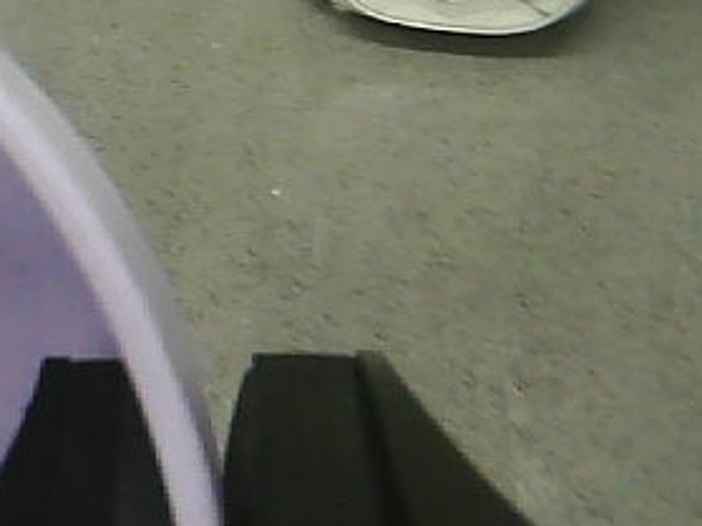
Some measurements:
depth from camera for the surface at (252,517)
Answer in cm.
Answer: 9.3 cm
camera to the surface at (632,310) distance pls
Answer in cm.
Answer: 61.9 cm
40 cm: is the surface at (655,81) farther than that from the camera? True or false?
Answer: True
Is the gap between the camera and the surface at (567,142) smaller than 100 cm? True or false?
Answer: True
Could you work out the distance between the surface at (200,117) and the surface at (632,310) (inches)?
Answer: 9.9 in
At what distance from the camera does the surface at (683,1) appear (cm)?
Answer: 86.3 cm
